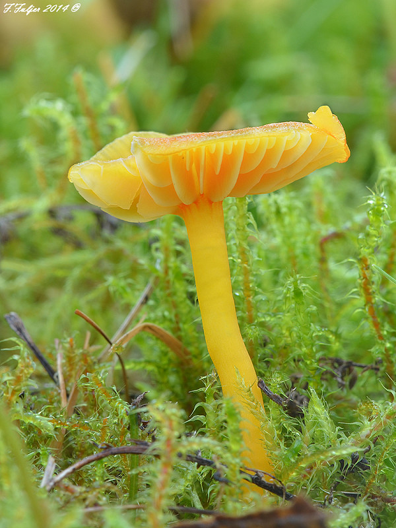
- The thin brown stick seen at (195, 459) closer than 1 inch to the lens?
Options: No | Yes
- No
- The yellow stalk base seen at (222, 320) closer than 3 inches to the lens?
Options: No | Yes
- No
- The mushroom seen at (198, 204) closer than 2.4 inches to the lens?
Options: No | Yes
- No
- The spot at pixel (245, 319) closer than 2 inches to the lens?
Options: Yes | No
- No
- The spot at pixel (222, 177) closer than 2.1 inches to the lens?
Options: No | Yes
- No
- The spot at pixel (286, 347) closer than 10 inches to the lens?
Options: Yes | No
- Yes
